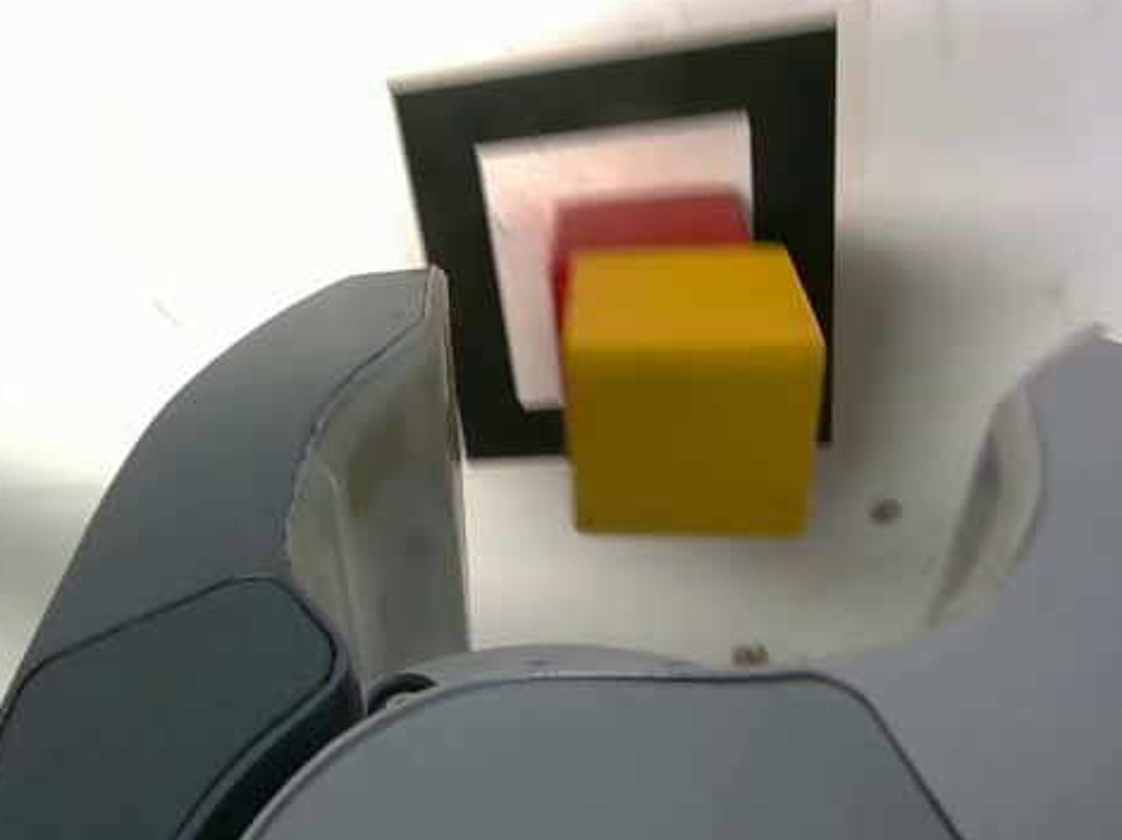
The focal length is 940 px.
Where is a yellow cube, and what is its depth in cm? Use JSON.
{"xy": [695, 387], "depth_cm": 15.8}
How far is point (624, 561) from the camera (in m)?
0.27
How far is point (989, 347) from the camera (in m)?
0.22
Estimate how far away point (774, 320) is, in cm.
15.7
